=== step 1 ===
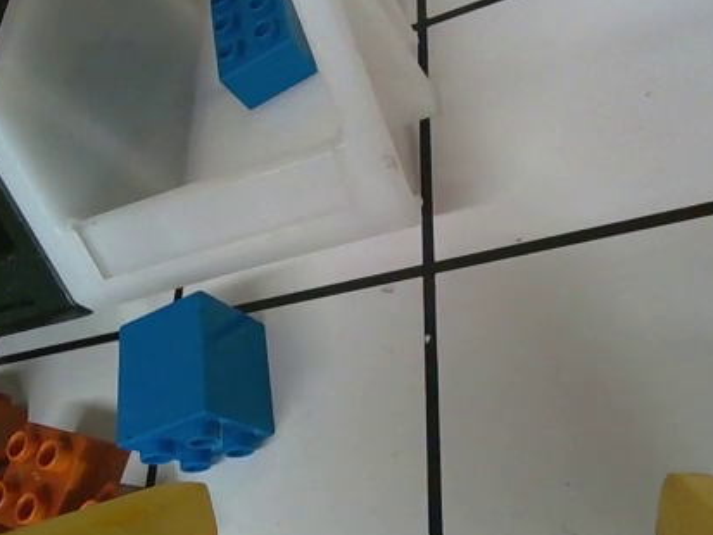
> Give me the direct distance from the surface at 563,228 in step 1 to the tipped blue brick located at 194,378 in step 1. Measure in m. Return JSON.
{"value_m": 0.111}
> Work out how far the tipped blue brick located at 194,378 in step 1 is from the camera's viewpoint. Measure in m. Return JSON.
{"value_m": 0.192}
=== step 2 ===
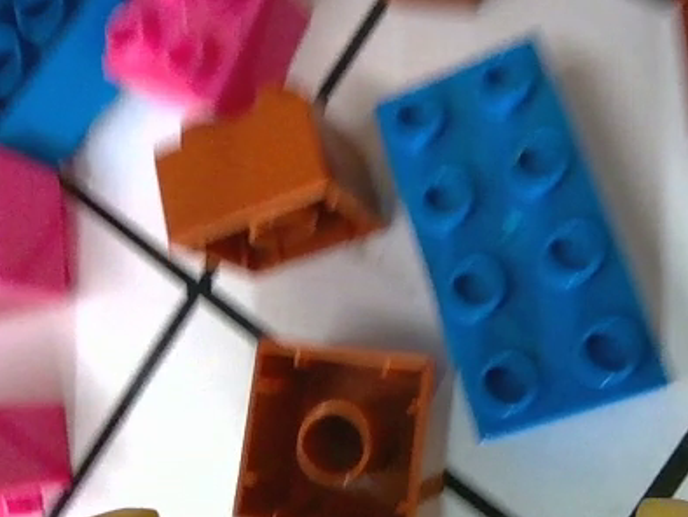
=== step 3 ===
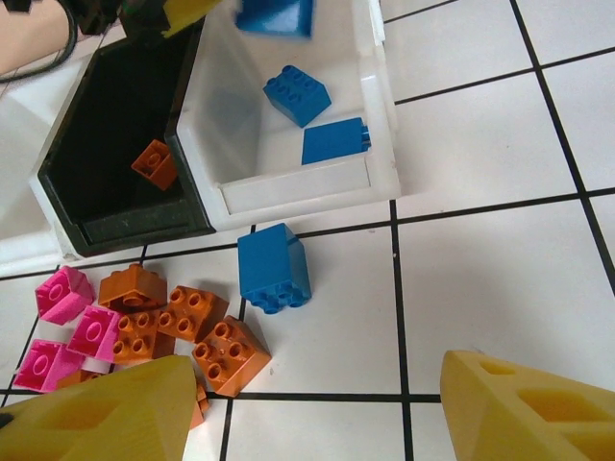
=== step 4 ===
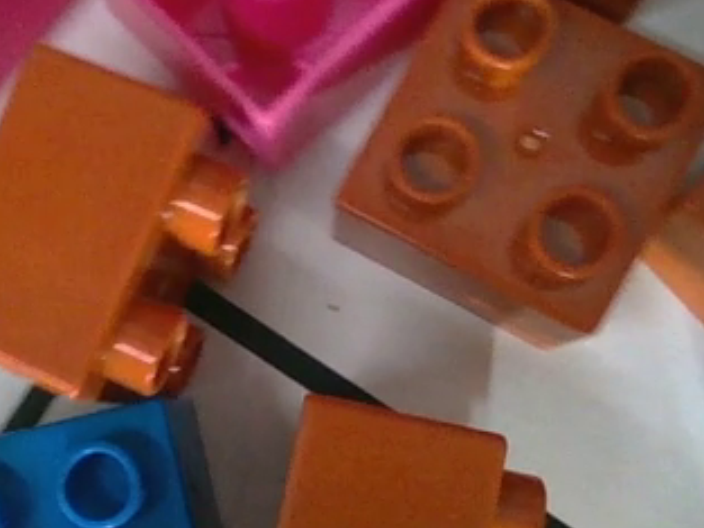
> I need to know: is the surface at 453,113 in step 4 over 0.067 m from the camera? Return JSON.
{"value": true}
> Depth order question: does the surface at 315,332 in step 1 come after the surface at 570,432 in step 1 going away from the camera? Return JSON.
{"value": true}
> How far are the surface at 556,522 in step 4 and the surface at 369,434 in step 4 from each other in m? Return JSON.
{"value_m": 0.042}
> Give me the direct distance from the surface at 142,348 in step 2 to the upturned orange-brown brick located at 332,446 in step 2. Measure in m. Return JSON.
{"value_m": 0.058}
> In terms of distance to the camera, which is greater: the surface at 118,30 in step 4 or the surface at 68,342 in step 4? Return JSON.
{"value": "surface at 118,30 in step 4"}
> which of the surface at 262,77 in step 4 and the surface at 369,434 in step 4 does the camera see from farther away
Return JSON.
{"value": "surface at 262,77 in step 4"}
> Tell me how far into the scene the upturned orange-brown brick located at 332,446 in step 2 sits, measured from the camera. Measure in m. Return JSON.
{"value_m": 0.123}
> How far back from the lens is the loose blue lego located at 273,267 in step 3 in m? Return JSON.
{"value_m": 0.213}
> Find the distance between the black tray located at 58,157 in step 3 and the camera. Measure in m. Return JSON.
{"value_m": 0.272}
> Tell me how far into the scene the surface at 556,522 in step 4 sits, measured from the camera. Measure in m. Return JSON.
{"value_m": 0.113}
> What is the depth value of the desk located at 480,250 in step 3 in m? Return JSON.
{"value_m": 0.205}
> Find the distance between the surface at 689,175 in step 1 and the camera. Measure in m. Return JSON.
{"value_m": 0.175}
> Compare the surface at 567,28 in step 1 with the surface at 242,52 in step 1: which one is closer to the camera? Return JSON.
{"value": "surface at 567,28 in step 1"}
